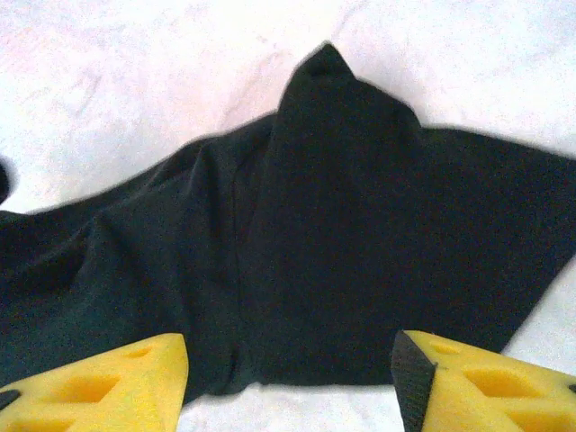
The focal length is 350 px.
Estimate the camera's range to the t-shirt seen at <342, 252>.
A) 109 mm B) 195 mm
B
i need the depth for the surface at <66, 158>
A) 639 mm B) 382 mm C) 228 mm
B
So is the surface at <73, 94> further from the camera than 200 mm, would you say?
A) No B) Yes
B
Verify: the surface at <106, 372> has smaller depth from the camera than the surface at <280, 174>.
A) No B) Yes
B
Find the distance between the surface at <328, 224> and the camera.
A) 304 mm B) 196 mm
B
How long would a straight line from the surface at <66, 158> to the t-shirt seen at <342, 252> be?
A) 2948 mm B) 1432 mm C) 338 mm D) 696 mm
C
